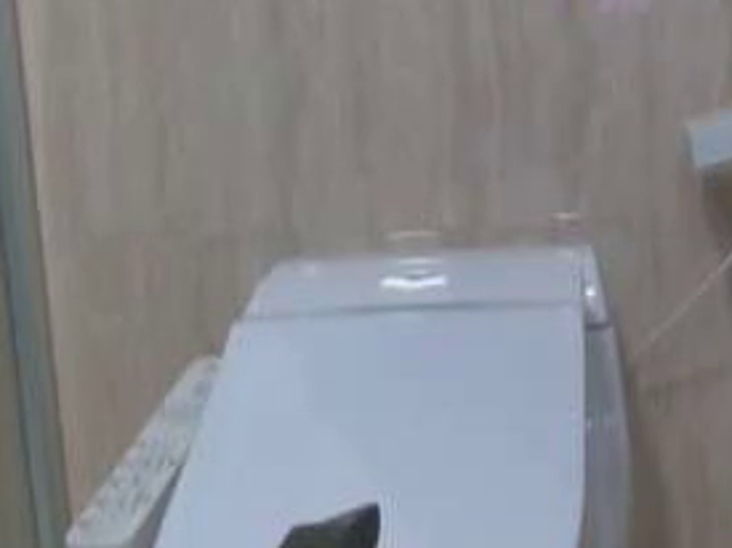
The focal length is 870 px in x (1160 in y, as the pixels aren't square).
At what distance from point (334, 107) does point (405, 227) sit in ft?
0.522

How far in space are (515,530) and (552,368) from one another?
178 mm

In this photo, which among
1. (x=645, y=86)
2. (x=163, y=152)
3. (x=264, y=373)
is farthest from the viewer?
(x=163, y=152)

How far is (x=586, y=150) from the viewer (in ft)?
3.805

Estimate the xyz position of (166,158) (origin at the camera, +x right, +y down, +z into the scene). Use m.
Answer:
(-0.270, -0.124, 1.292)

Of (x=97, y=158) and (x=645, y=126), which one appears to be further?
(x=97, y=158)

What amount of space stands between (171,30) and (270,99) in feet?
0.499

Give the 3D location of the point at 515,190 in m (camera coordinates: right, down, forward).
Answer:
(0.210, -0.090, 1.189)

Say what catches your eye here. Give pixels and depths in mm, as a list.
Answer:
- lid [411, 426]: 808 mm

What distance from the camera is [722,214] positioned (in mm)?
1123

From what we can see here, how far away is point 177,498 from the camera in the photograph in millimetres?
841

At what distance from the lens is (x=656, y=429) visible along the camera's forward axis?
1.170 metres

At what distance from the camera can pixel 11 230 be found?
1342 mm

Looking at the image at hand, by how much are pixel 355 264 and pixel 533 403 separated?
1.052ft

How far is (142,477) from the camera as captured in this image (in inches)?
35.53

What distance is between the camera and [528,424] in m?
0.790

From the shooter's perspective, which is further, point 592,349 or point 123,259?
point 123,259

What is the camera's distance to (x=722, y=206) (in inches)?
44.16
